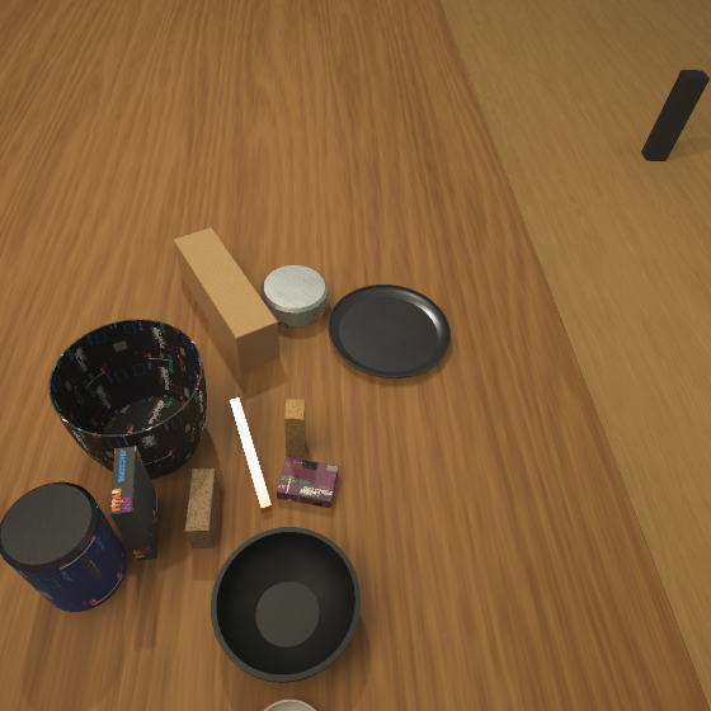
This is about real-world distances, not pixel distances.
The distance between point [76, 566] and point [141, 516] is 6.4 cm.
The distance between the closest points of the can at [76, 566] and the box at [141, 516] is 0.9 cm.
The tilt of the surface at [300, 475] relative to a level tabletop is 0 degrees.
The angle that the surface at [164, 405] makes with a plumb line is 90 degrees.
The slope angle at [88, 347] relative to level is 89 degrees.
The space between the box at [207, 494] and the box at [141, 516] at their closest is 3.2 cm.
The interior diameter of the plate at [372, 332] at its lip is 15.1 cm.
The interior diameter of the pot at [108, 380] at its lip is 13.4 cm.
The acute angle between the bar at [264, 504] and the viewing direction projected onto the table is 25 degrees.
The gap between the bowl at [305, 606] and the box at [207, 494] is 3.2 cm.
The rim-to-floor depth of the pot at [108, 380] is 11.2 cm.
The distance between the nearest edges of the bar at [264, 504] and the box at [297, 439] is 3.1 cm.
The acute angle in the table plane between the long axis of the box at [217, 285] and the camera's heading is 36 degrees.
